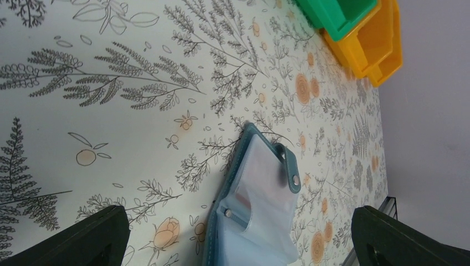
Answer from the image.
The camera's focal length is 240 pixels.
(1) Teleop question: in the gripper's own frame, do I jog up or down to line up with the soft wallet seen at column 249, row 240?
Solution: Down
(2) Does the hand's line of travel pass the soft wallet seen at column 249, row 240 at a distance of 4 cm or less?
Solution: No
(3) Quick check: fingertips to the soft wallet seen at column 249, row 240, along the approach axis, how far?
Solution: 4.6 cm
